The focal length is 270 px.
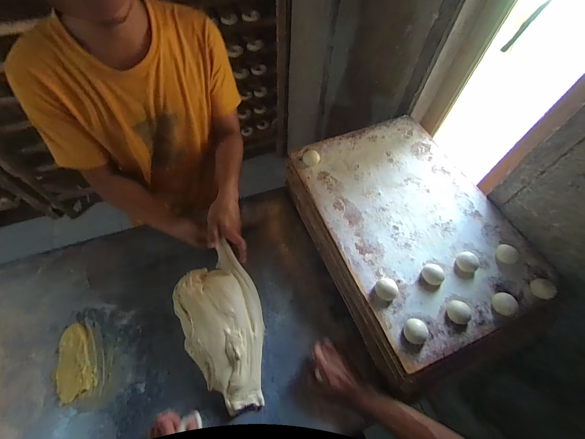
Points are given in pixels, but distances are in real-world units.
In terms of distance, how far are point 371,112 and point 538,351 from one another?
94.1 centimetres

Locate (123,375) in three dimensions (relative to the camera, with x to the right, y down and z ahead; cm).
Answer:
(-36.5, 33.6, 59.1)

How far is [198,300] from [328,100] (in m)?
1.051

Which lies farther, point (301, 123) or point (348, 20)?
point (301, 123)

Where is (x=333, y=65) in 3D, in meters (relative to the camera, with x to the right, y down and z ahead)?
(0.172, -0.642, 1.147)

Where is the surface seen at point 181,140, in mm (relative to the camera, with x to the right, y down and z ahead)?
(-285, -202, 702)

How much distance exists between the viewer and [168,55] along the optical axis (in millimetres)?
572

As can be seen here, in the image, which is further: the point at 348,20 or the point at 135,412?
the point at 348,20

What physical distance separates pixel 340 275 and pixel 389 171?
0.314m

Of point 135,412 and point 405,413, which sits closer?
point 405,413

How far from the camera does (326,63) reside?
47.12 inches

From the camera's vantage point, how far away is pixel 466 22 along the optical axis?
0.655 m

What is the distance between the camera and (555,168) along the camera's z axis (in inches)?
22.44

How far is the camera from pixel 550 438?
0.919 metres

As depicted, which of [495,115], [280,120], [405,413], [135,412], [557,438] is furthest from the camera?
[280,120]

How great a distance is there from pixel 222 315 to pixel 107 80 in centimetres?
53.9

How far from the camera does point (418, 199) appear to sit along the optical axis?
2.296 ft

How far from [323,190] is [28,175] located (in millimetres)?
1707

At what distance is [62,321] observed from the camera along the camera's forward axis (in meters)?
0.639

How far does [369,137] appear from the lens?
0.807 m

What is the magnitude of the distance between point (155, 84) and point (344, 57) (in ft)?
2.529

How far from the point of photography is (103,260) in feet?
2.298

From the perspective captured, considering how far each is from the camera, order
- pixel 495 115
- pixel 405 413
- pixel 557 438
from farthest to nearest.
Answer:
pixel 557 438, pixel 495 115, pixel 405 413
